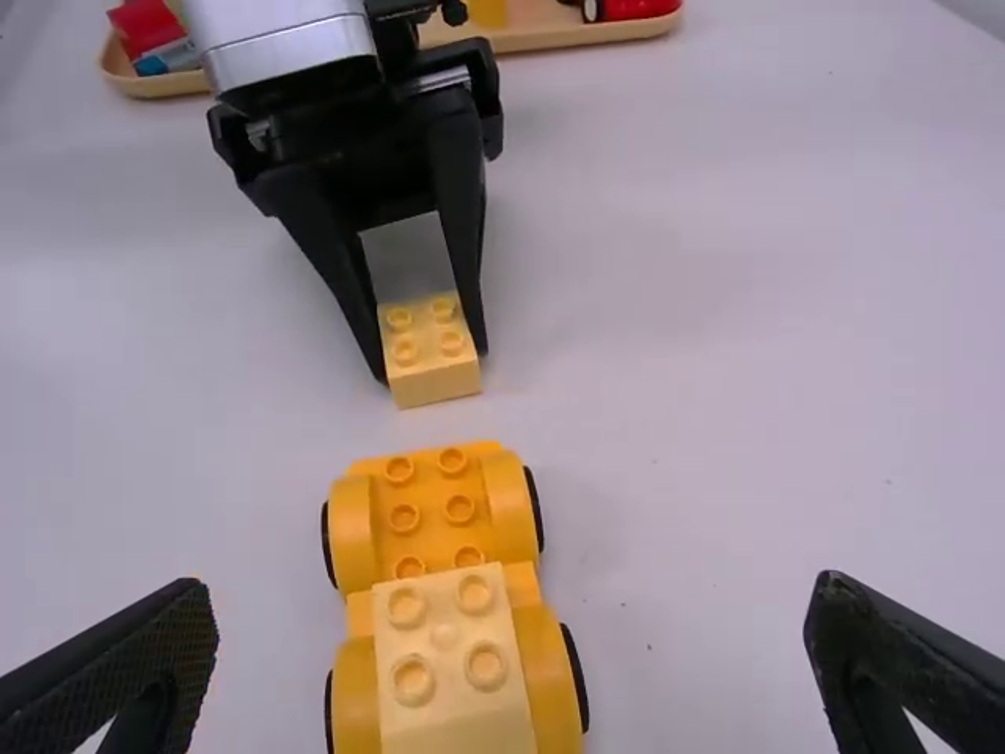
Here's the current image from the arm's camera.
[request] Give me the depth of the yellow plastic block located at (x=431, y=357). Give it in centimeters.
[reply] 21.7
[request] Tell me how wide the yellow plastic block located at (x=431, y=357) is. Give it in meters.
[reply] 0.031
